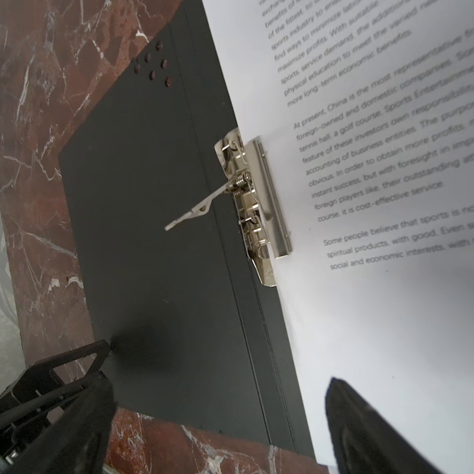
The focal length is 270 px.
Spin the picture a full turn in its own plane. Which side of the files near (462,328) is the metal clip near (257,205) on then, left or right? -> left
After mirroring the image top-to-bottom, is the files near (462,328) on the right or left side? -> right
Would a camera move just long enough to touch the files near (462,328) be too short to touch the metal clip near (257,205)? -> yes
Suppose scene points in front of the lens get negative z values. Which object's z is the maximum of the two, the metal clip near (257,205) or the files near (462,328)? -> the files
